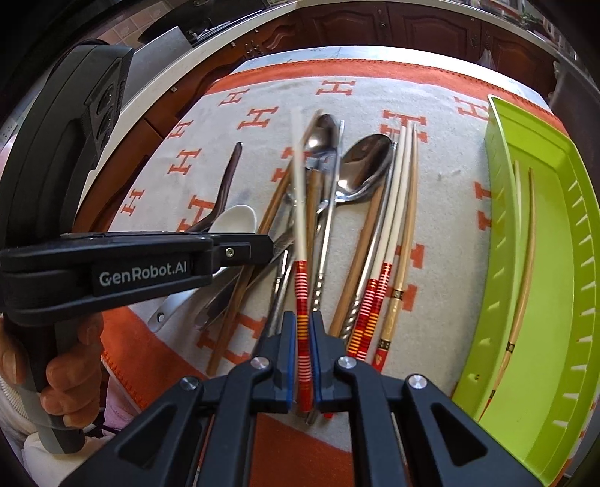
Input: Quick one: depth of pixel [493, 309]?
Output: 0.092 m.
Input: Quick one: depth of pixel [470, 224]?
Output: 0.132 m.
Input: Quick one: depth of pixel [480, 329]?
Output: 0.102 m.
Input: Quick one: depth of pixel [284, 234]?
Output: 0.164 m.
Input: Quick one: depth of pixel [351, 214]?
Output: 0.162 m.
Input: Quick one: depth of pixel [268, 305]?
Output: 0.154 m.
